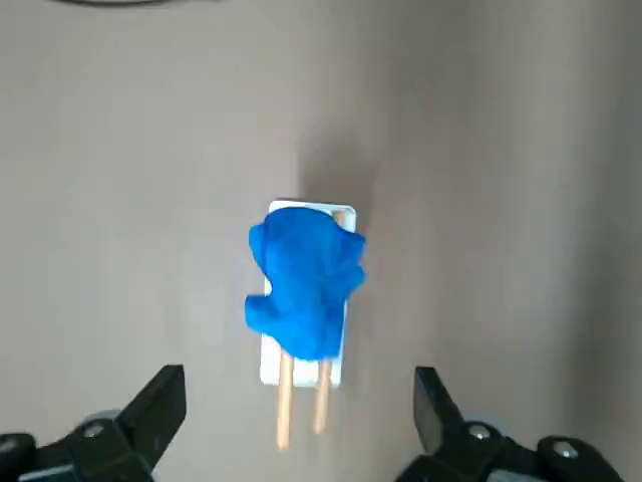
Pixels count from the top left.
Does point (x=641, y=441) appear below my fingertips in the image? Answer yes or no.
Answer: yes
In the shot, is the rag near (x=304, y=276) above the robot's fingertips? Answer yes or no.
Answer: yes
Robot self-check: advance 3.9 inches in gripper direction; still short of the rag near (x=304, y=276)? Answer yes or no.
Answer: yes
